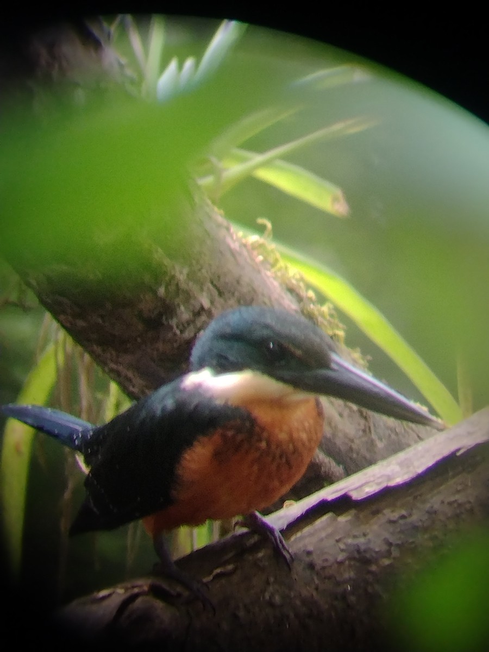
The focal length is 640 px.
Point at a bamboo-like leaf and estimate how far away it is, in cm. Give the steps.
Position in the image: (377, 332)
Edges: (276, 244), (462, 417)
Size in pixels = √((462 − 276)² + (417 − 244)²) = 254 px
Actual size ≈ 8.8 cm
Distance = focal length × actual size / size in pixels = 640 × 8.8 / 254 = 22.2 cm
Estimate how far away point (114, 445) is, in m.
0.200
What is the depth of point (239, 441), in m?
0.192
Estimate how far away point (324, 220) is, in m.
0.225
